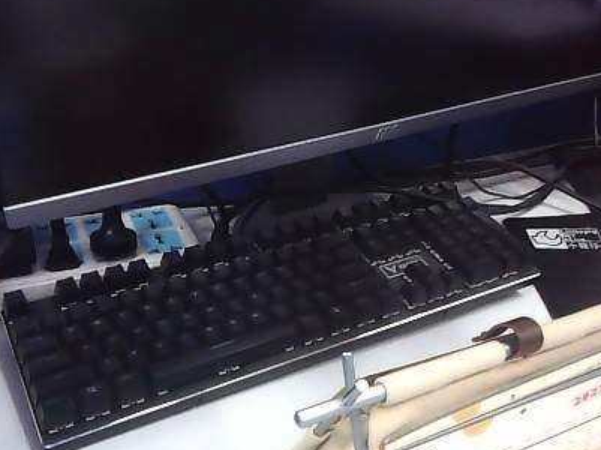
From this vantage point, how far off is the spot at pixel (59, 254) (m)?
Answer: 0.546 m
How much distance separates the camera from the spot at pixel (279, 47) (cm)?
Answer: 47.1 cm
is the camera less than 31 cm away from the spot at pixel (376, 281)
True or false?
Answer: false
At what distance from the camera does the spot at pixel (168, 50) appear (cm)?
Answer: 42.2 cm
